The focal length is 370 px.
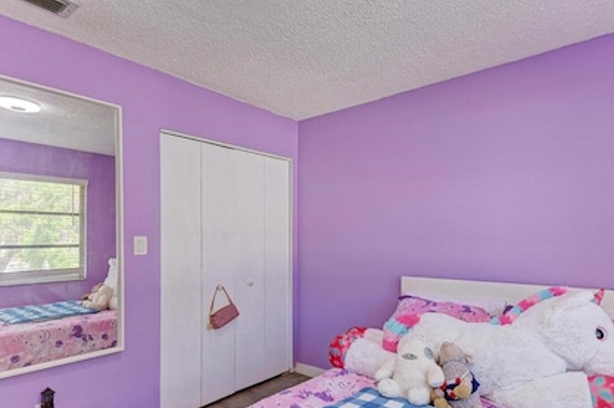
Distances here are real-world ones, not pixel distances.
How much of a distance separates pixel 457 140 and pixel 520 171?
1.60 feet

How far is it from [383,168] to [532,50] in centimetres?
125

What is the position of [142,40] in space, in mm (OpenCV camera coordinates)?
(-889, -895, 2306)

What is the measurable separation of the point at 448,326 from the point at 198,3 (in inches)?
77.3

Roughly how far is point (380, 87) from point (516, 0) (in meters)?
1.16

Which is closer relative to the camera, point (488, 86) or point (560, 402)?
point (560, 402)

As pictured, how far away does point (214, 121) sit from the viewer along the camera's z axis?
2.99 metres

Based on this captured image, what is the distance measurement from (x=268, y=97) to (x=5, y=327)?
7.10 ft

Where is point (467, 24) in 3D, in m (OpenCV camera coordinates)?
(0.84, -0.92, 1.91)

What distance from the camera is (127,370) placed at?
2.40 metres

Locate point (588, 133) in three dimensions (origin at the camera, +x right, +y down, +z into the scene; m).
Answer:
(1.58, -0.40, 1.93)

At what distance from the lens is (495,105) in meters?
2.32

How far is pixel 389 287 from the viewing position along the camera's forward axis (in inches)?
111

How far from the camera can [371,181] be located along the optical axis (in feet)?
9.83

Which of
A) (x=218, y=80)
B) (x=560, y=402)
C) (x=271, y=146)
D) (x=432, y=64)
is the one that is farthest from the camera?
(x=271, y=146)

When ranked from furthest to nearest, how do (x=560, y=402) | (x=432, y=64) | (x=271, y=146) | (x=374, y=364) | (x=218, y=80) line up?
(x=271, y=146)
(x=218, y=80)
(x=432, y=64)
(x=374, y=364)
(x=560, y=402)

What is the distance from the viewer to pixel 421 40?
2088 millimetres

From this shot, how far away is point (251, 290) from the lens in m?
3.12

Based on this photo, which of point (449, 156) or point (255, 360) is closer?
point (449, 156)

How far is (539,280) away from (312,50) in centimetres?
192

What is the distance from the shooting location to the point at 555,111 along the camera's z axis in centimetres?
206

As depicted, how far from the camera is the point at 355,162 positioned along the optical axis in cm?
313

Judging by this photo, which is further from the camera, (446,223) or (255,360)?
(255,360)
